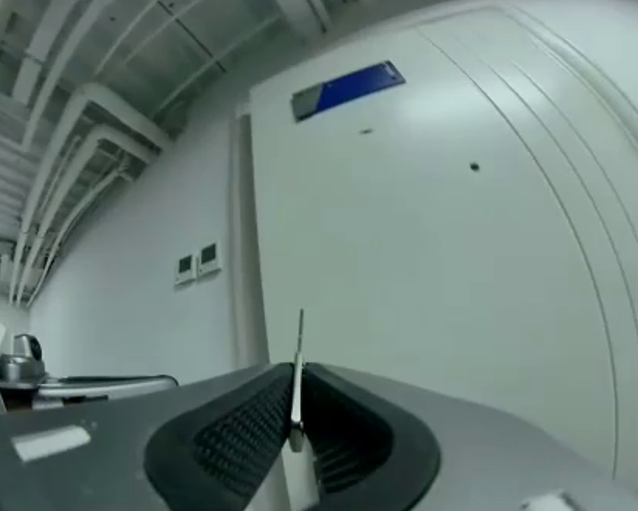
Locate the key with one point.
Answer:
(298, 361)

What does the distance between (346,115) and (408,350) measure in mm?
486

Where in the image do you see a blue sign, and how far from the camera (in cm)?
(344, 89), 50.2 cm

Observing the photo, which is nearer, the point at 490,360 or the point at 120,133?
the point at 490,360

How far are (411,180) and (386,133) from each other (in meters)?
0.122

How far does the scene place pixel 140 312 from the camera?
702 mm

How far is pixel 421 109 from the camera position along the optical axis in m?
0.420

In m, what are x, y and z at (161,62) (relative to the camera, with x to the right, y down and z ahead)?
(-0.764, -0.962, 0.799)

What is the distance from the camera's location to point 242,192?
0.617 m

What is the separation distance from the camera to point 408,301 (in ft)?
1.124

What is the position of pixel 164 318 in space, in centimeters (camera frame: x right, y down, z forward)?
(-48.4, 20.2, 63.5)

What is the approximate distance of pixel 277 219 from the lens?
18.00 inches

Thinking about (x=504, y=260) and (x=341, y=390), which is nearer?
(x=341, y=390)

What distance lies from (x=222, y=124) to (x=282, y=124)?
0.424 m

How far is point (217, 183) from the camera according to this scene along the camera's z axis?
0.686 meters

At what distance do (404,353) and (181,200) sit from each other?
0.835 m

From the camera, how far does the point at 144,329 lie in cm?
66.9

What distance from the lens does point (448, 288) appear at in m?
0.329

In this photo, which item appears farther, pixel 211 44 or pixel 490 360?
pixel 211 44
